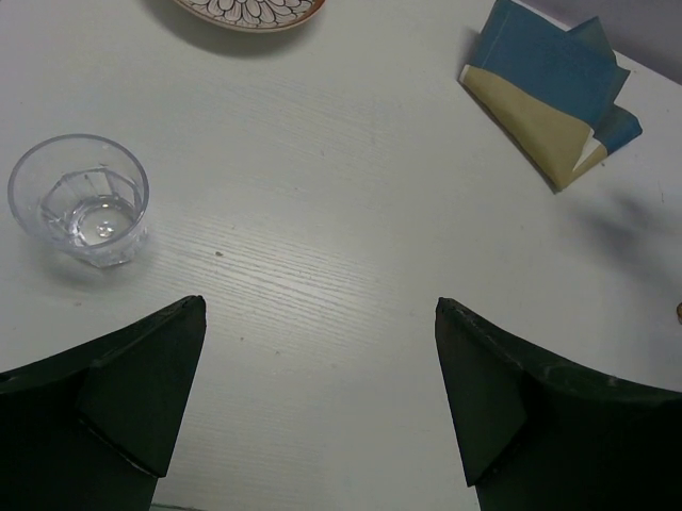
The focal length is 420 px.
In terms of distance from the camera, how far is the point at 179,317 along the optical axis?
126 millimetres

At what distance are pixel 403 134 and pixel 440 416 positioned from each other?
0.307 meters

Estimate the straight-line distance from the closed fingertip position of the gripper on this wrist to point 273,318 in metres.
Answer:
0.243

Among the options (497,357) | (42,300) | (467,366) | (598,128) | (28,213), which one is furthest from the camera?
(598,128)

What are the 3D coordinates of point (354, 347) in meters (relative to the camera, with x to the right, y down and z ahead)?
(0.020, 0.084, 0.401)

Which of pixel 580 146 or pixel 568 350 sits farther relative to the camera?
pixel 580 146

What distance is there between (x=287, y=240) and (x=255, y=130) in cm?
11.9

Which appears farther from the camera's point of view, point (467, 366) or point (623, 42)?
point (623, 42)

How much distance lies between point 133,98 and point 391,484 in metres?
0.435

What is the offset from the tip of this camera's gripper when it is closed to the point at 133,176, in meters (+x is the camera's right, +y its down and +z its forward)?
(-0.147, -0.080, 0.168)

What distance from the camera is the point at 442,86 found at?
51.5cm

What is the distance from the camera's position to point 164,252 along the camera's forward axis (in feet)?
1.211

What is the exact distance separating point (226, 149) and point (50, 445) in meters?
0.371

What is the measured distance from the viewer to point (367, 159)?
456 mm

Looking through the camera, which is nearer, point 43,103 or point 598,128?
point 43,103

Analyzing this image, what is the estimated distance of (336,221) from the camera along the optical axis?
0.426 m

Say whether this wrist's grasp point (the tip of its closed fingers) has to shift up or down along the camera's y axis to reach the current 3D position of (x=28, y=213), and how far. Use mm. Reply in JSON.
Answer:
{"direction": "up", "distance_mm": 48}

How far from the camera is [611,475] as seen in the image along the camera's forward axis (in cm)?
5.8

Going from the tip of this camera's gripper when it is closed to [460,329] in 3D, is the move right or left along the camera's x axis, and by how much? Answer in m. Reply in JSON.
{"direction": "right", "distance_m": 0.041}

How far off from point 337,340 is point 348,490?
0.434 feet

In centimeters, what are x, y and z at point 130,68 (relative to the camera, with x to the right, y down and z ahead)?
(-19.5, -18.4, 40.0)

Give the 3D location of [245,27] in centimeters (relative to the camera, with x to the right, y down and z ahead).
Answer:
(-8.9, -23.6, 42.1)

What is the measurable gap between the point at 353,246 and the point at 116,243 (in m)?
0.218

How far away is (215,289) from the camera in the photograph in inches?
14.76

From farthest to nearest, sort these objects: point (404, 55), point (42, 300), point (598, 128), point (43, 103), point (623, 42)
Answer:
1. point (623, 42)
2. point (598, 128)
3. point (404, 55)
4. point (43, 103)
5. point (42, 300)

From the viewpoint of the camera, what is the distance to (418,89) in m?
0.502

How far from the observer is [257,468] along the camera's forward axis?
13.81 inches
